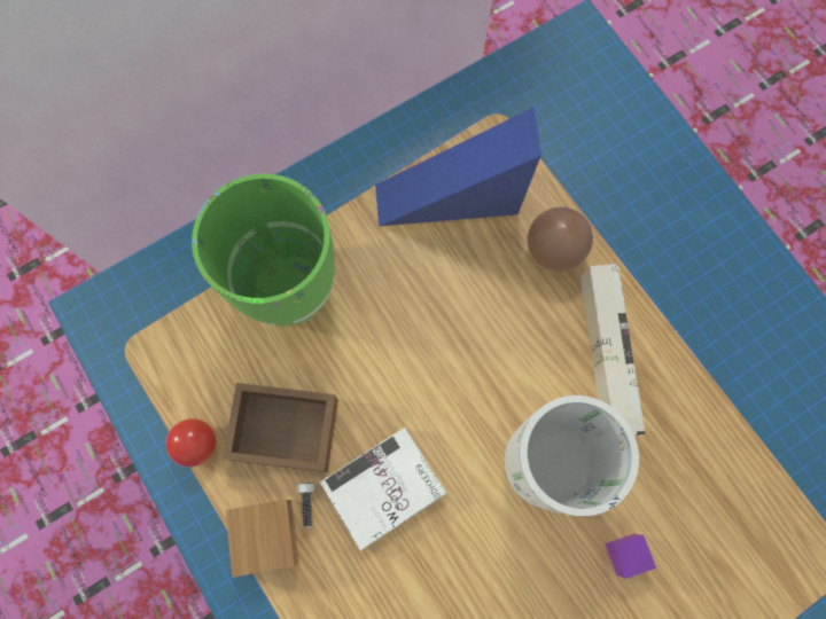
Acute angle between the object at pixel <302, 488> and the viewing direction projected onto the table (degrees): 7
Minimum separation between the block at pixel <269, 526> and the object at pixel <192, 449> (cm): 4
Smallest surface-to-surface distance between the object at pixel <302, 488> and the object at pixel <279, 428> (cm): 1
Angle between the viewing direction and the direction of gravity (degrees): 14
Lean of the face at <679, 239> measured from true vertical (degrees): 90
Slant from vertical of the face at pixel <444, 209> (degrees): 0
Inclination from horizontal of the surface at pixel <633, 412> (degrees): 0
